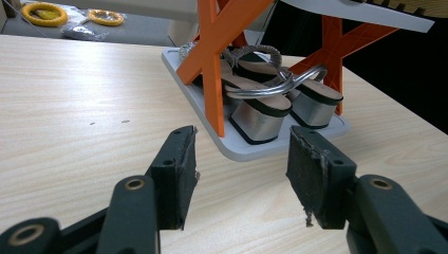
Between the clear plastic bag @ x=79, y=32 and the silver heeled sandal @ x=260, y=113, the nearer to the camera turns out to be the silver heeled sandal.
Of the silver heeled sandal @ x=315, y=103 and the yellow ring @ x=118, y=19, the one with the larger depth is the yellow ring.
